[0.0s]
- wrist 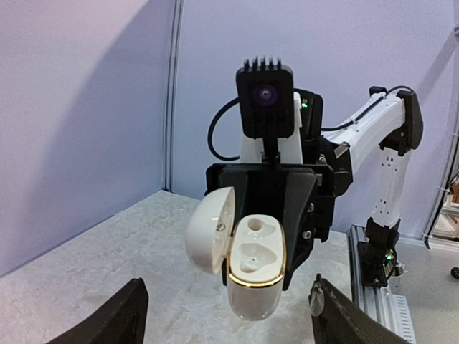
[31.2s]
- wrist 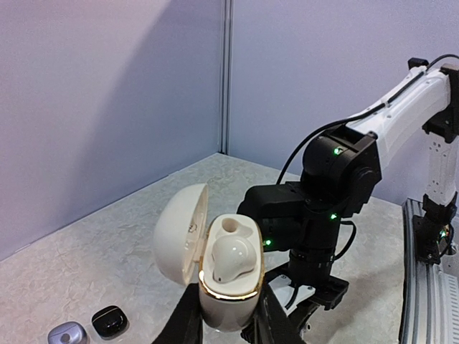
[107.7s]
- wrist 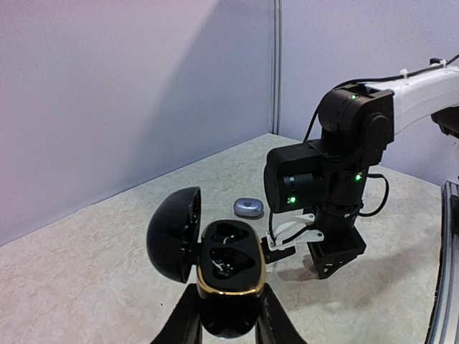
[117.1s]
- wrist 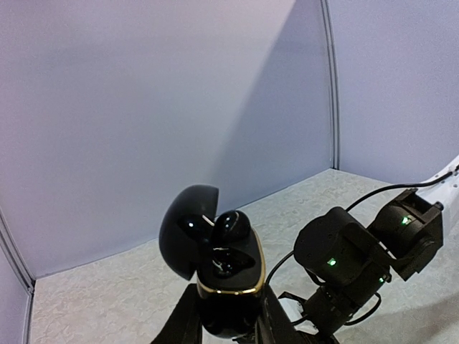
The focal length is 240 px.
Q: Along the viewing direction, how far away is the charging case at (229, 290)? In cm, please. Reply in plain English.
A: It's 6.3 centimeters away.
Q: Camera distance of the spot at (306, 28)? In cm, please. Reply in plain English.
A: The camera is 79.2 centimeters from the spot at (306, 28).
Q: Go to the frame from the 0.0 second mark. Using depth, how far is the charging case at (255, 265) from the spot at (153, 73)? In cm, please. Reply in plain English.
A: It comes to 84.8 centimeters.
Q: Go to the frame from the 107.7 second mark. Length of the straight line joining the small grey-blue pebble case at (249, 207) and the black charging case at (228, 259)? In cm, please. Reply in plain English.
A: Straight line: 42.5 centimeters.
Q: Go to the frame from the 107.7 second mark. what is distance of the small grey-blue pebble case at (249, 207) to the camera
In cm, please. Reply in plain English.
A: The depth is 49.9 centimeters.
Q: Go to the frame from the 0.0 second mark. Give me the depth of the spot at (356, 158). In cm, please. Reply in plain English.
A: 29.9 centimeters, roughly.
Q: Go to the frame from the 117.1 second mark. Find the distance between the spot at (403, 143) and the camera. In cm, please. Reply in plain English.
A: Close to 73.2 centimeters.
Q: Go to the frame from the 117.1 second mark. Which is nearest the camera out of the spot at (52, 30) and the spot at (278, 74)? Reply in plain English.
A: The spot at (52, 30) is closer to the camera.
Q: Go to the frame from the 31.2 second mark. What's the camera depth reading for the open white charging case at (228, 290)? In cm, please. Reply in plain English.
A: Approximately 7.0 centimeters.
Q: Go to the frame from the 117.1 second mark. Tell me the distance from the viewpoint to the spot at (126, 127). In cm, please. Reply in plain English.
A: Its depth is about 54.1 centimeters.
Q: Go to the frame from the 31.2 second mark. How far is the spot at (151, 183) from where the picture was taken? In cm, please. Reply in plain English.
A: Roughly 74.4 centimeters.
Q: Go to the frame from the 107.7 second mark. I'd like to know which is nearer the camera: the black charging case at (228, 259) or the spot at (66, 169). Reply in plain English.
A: The black charging case at (228, 259) is nearer.
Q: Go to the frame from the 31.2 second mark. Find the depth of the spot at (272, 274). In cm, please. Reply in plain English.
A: It's about 30.2 centimeters away.
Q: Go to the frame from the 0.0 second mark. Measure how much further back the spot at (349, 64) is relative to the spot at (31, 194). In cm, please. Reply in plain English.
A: That's about 19.6 centimeters.
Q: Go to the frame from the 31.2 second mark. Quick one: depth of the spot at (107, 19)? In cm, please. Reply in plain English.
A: Roughly 46.2 centimeters.
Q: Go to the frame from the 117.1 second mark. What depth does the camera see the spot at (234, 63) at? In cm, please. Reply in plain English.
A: Somewhere near 66.4 centimeters.
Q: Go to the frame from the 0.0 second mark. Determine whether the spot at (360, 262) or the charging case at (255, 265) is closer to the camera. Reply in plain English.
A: That would be the charging case at (255, 265).
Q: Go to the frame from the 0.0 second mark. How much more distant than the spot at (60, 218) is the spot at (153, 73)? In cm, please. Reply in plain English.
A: It's 25.8 centimeters farther away.
